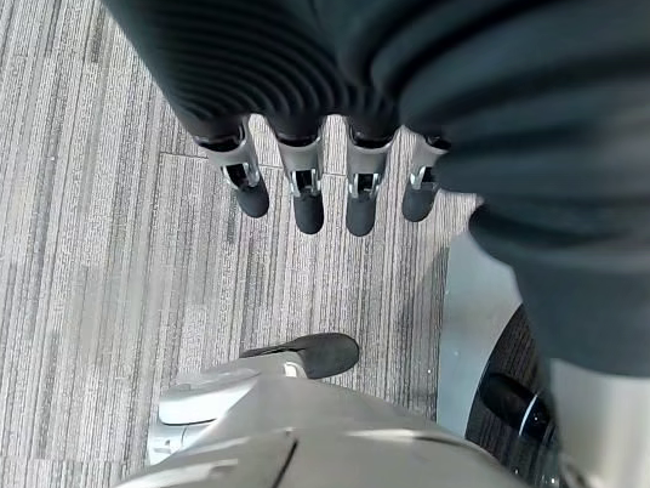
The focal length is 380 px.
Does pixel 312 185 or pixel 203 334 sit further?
pixel 203 334

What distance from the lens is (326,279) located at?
0.561 m

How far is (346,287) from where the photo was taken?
56.0 centimetres

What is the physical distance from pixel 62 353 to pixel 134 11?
600 millimetres

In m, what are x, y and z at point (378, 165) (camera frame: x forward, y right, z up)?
(0.147, 0.021, 0.029)

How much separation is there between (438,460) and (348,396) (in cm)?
9.0

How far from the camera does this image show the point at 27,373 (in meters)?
0.524

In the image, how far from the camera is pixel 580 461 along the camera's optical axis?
70 millimetres

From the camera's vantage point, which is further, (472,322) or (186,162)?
(186,162)

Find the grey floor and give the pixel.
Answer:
[56,273]

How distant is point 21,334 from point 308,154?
1.938 ft

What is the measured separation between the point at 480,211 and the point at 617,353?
0.109ft

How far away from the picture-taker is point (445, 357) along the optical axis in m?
0.513

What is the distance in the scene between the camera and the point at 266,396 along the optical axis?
0.210m

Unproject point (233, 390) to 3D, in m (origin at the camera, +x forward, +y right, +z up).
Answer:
(0.278, -0.068, -0.110)

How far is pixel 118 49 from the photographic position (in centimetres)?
62.6

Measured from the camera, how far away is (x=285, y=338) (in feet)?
1.778

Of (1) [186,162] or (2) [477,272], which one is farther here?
(1) [186,162]
